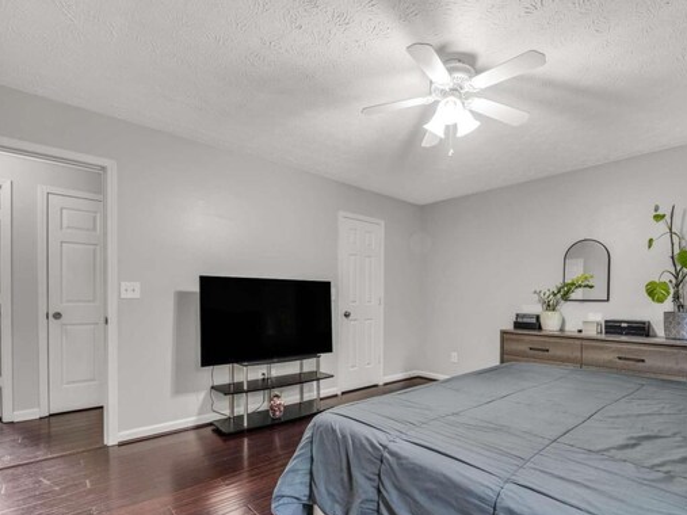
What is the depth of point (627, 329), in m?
3.307
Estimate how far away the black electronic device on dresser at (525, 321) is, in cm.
388.5
